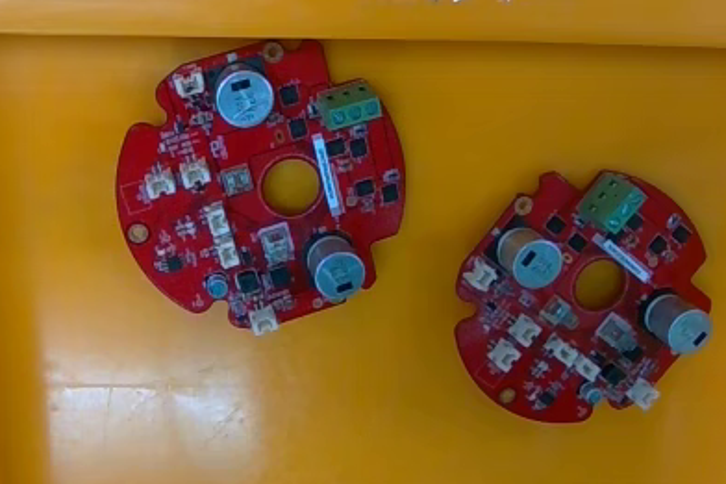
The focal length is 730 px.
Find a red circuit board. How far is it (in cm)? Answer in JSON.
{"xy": [173, 234], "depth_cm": 22.7}
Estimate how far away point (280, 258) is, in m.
0.236
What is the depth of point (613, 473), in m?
0.291
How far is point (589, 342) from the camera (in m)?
0.252
